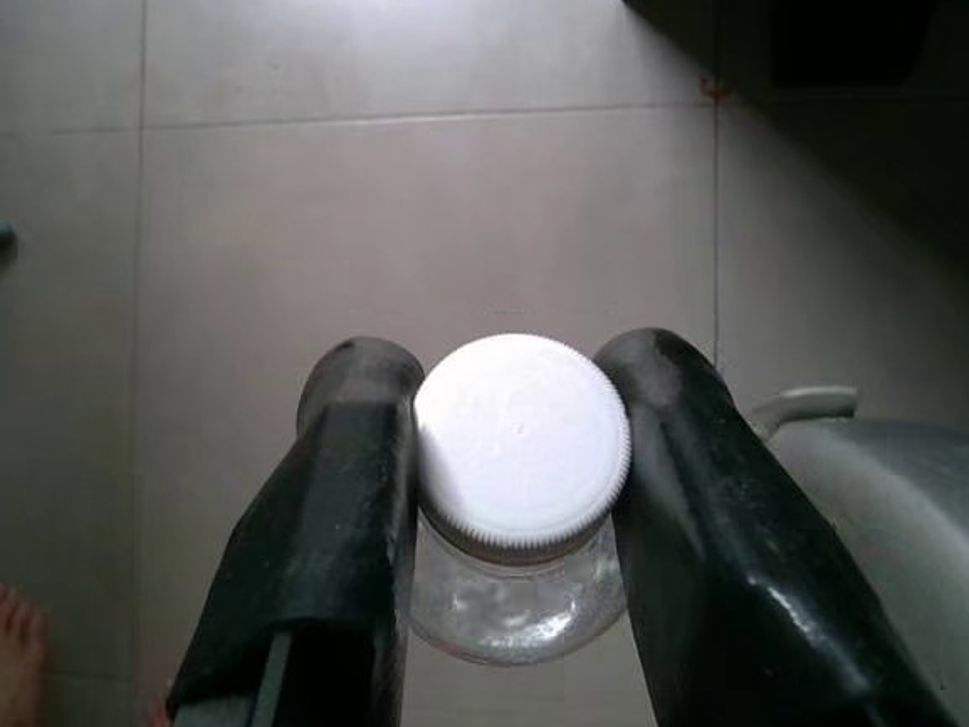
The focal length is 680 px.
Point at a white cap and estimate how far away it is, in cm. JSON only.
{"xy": [521, 420], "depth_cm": 8.3}
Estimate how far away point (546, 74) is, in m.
0.65
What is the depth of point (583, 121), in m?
0.65
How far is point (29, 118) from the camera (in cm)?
76.5
